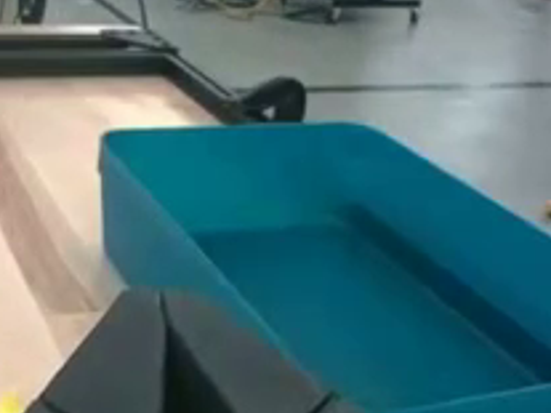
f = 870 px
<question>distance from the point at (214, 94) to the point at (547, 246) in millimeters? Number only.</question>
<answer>352</answer>
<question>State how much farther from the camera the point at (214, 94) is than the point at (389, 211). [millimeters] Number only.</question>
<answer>197</answer>
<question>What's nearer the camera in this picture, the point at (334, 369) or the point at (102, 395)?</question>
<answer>point at (102, 395)</answer>
